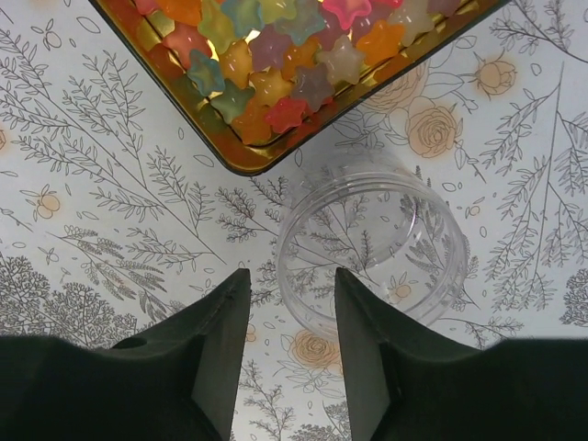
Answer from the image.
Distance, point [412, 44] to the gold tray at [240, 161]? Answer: Approximately 9.4 cm
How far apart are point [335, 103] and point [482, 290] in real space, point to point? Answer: Approximately 16.5 cm
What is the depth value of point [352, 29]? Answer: Approximately 15.8 cm
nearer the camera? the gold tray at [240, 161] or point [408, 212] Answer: The gold tray at [240, 161]
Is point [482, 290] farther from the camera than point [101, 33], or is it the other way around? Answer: Point [482, 290]
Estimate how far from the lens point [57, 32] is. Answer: Approximately 16.6 cm
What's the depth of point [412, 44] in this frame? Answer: Approximately 15.9 cm
